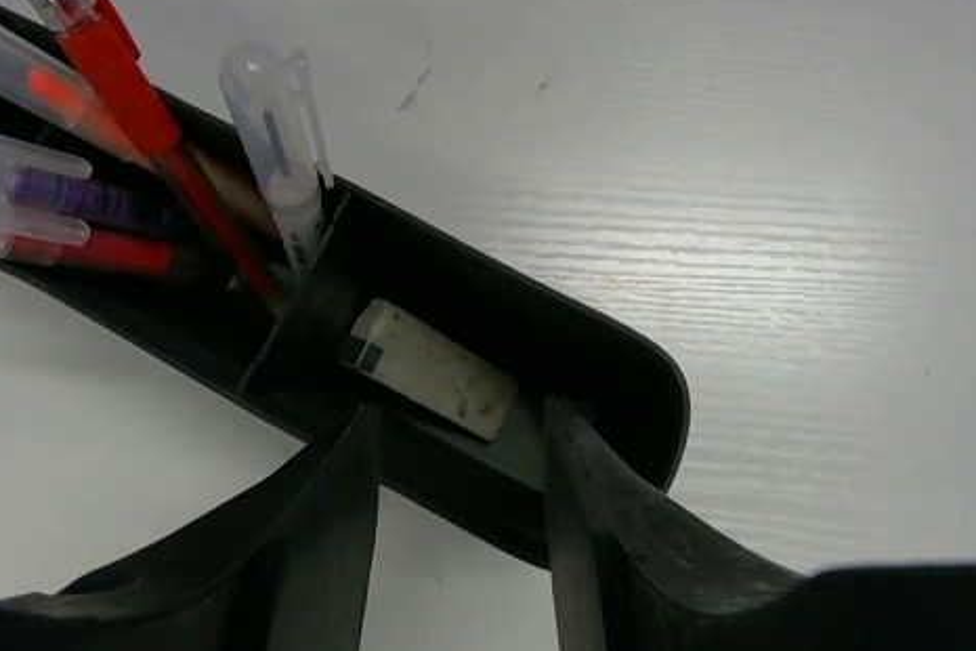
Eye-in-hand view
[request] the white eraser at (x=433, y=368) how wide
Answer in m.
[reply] 0.021 m
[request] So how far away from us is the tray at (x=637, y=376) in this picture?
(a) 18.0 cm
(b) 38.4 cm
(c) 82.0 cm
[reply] a
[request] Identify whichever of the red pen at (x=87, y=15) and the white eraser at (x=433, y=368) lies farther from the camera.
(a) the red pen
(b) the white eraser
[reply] b
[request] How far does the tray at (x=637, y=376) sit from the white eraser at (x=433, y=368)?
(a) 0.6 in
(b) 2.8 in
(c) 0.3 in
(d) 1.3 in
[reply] b
